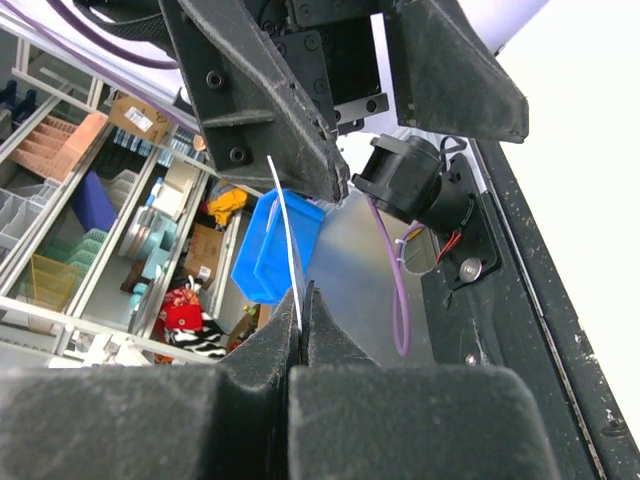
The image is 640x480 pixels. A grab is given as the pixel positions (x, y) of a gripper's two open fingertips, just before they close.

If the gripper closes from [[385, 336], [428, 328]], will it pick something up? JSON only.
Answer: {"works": true}

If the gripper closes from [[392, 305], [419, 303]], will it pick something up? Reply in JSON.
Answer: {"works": true}

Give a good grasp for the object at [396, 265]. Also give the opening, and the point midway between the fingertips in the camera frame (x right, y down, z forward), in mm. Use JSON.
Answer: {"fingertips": [[390, 306], [417, 296]], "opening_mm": 51, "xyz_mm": [107, 78, 521]}

